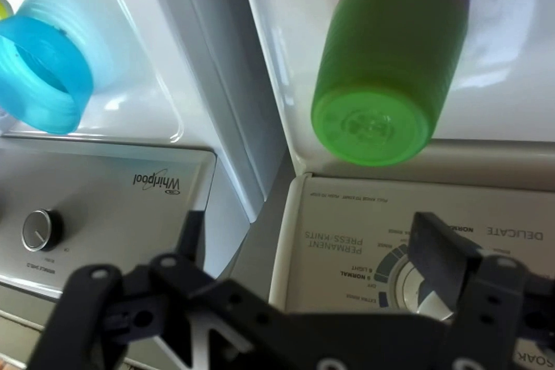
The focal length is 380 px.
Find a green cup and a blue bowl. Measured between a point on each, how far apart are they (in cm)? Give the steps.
Green cup: pixel (384, 81), depth ≈ 16.6 cm
Blue bowl: pixel (27, 72), depth ≈ 41.2 cm
Offset in the image plane ≈ 29.7 cm
Depth offset = 41.2 − 16.6 = 24.6 cm
Distance = √(offset in the image plane² + depth offset²) = √(29.7² + 24.6²) = 38.6 cm
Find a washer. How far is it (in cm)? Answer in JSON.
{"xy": [512, 115], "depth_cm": 26.5}
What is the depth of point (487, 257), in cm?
11.9
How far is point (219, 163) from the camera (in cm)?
41.9
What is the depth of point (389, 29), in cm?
18.2
